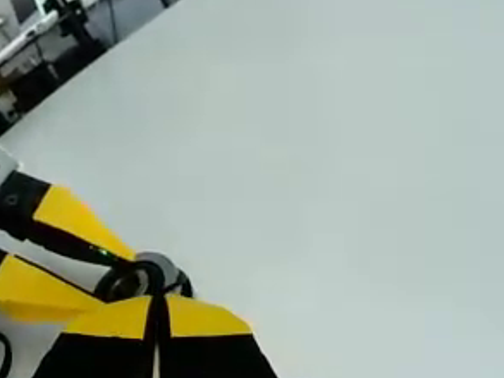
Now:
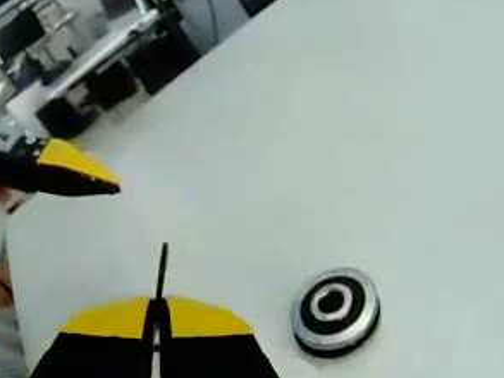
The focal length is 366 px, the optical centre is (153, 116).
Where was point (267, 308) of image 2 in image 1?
hidden
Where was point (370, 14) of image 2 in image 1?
[263, 5]
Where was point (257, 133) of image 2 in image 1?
[123, 124]
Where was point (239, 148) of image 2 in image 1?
[105, 140]
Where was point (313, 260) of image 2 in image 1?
[140, 249]
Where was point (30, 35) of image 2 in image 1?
out of view
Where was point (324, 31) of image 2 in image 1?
[214, 24]
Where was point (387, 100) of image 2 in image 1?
[254, 84]
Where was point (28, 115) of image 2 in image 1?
out of view
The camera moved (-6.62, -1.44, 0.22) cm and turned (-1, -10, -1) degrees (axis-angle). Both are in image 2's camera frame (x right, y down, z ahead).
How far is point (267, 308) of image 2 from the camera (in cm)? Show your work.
Same point in image 1: hidden, so can't triangulate
Depth ≈ 17.2 cm
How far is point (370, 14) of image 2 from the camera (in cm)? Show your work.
Same point in image 1: (263, 5)
Lens distortion: too large to triangulate
Depth ≈ 40.6 cm
